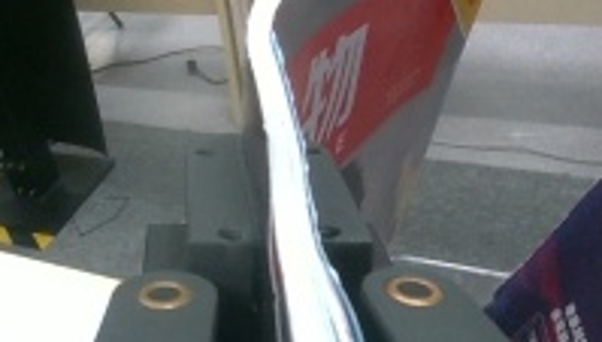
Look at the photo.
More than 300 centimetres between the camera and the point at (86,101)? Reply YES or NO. NO.
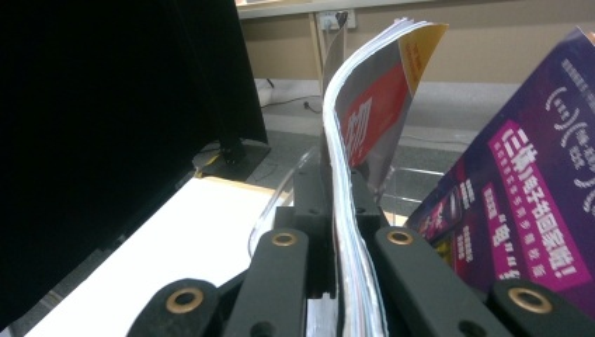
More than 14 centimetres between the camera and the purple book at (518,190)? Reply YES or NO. YES.
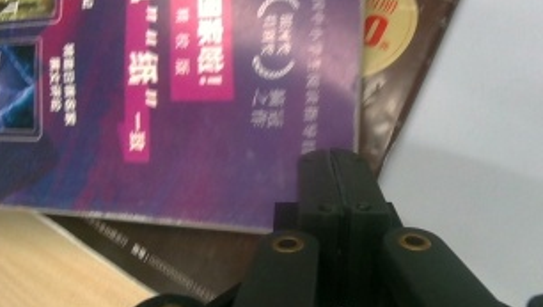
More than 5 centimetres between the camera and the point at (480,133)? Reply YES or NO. YES.
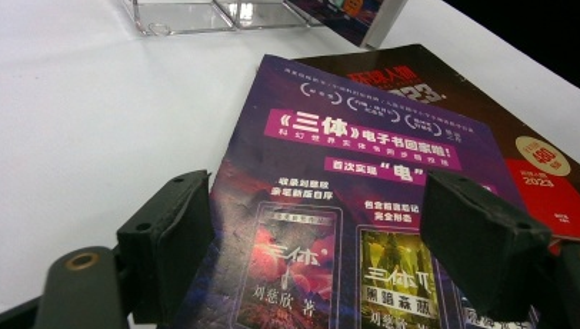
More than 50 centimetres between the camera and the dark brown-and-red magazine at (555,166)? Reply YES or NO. NO.
